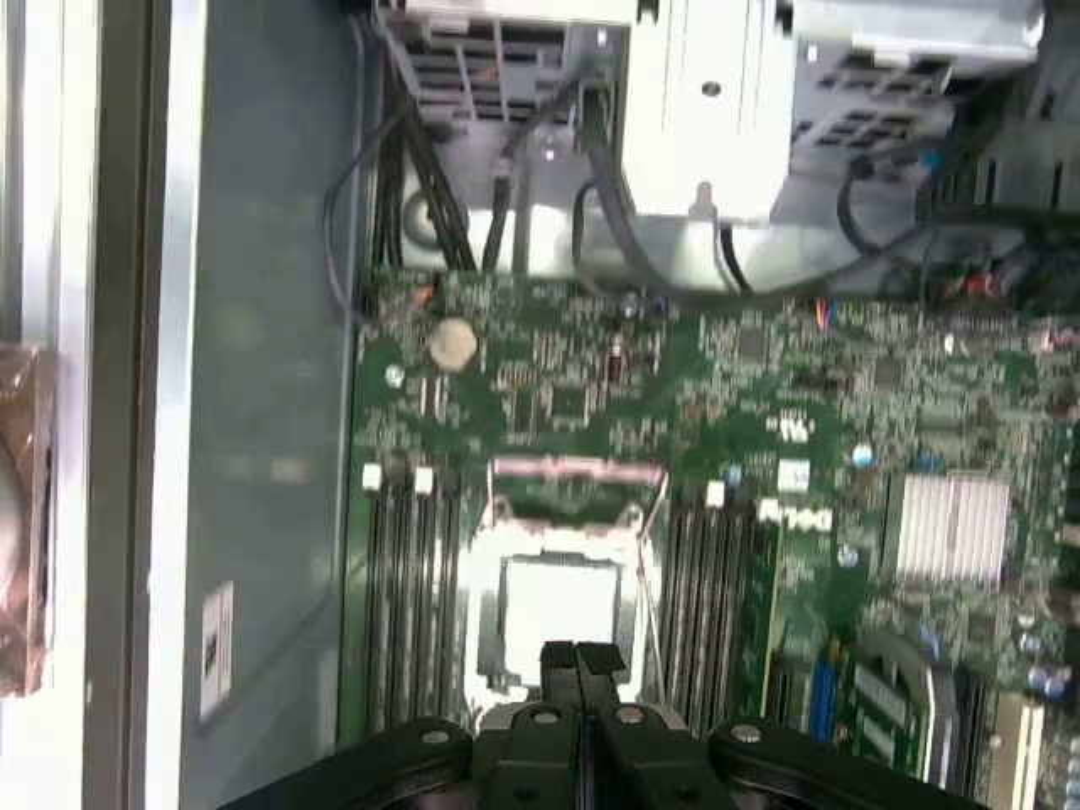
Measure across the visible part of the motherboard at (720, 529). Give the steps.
Physical span ≈ 18.6 cm
Edges: (706, 733), (737, 300)
Span in the image = sqrt((737 - 706)^2 + (733 - 300)^2) = 434 px
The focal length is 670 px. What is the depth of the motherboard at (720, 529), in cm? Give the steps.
Depth = focal length * physical span / span in the image = 670 * 18.6 / 434 = 28.7 cm
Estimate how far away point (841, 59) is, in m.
0.20
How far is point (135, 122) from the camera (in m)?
0.13
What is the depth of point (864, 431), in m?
0.28
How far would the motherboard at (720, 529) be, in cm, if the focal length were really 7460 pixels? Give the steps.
Depth = focal length * physical span / span in the image = 7460 * 18.6 / 434 = 319.7 cm
